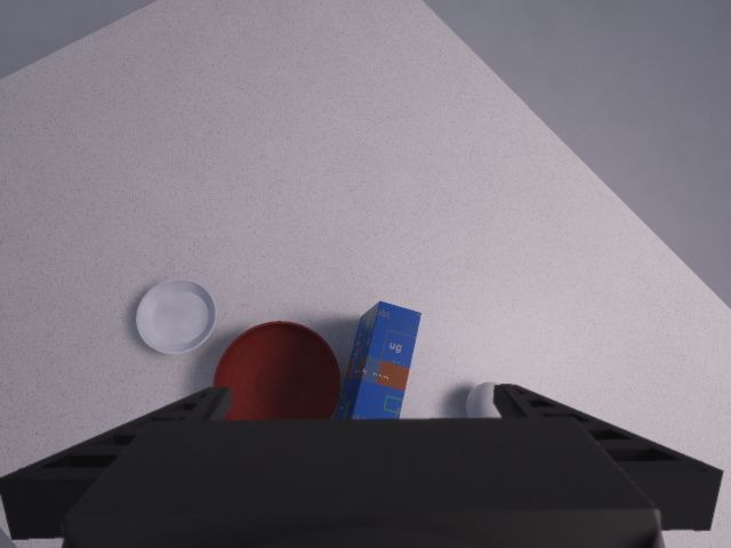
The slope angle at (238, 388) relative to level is 30°.
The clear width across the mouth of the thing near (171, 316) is 75 mm.
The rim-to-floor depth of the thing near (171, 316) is 13 mm.
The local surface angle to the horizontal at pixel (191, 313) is 0°.
